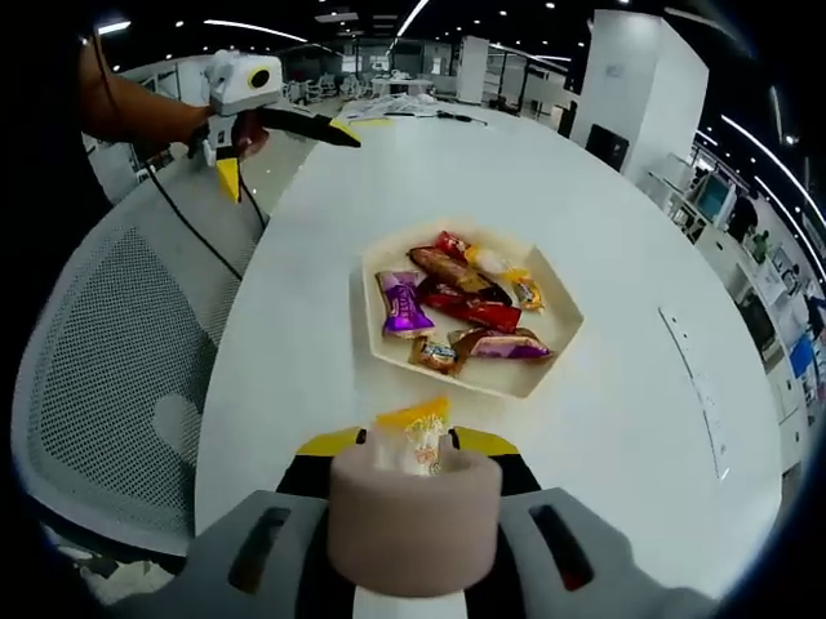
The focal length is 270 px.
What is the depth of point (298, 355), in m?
0.219
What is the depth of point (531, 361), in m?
0.218
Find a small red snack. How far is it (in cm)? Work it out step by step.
Location: (436, 295)
Opposite edges: (419, 288), (517, 324)
Size in pixels = sqrt((517 - 419)^2 + (324 - 288)^2) = 104 px
True size: about 9.5 cm
Depth = focal length * true size / size in pixels = 270 * 9.5 / 104 = 24.7 cm
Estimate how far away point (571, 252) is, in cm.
35.0
